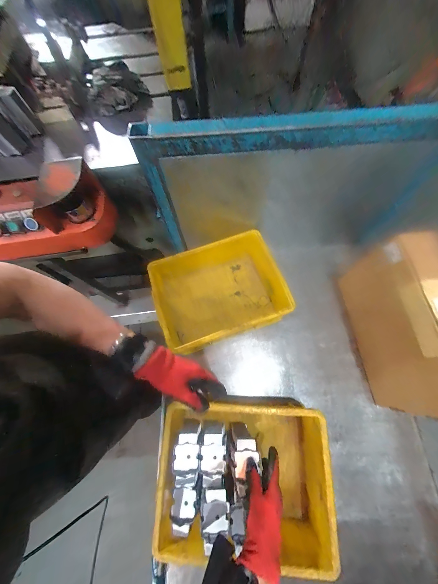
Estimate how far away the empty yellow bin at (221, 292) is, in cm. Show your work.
Opposite edges: (156, 314), (279, 270)
Real size ≈ 39.0 cm
Size in the image = sqrt((279 - 156)^2 + (314 - 270)^2) = 131 px
Focal length ≈ 210 px
Distance from the camera = focal length * real size / size in the image = 210 * 39.0 / 131 = 62.5 cm
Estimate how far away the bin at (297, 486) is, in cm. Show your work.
Opposite edges: (155, 496), (335, 496)
Real size ≈ 39.8 cm
Size in the image = 335 - 155 = 180 px
Distance from the camera = focal length * real size / size in the image = 210 * 39.8 / 180 = 46.4 cm
